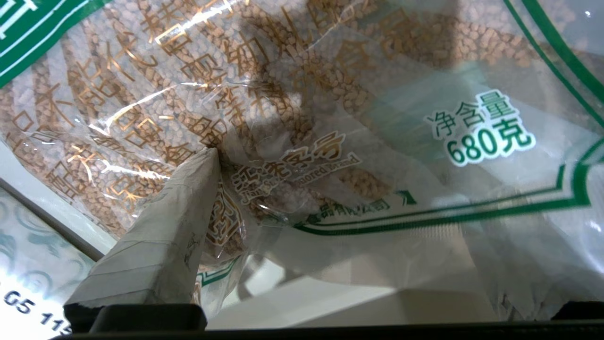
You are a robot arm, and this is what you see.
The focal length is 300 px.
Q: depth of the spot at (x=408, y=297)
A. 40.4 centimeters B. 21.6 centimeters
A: A.
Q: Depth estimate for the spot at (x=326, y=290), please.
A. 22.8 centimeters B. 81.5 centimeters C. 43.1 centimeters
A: C.
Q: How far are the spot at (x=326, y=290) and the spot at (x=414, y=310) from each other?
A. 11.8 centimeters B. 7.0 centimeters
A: A.
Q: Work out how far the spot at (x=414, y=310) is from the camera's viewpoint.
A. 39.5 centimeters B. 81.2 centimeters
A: A.
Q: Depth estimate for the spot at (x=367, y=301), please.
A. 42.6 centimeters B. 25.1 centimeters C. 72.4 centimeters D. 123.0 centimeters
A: A.
